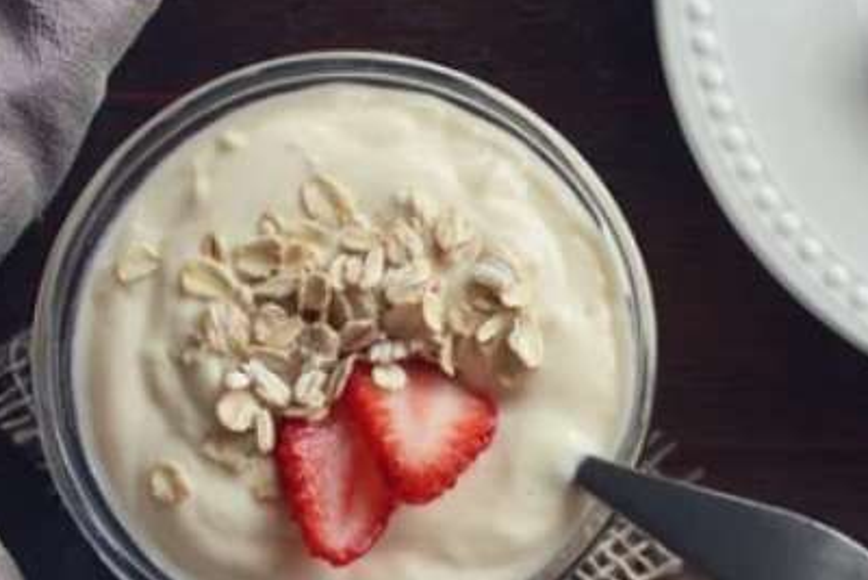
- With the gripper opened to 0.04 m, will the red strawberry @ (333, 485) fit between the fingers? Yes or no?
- yes
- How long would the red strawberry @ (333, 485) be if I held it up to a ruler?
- approx. 0.026 m
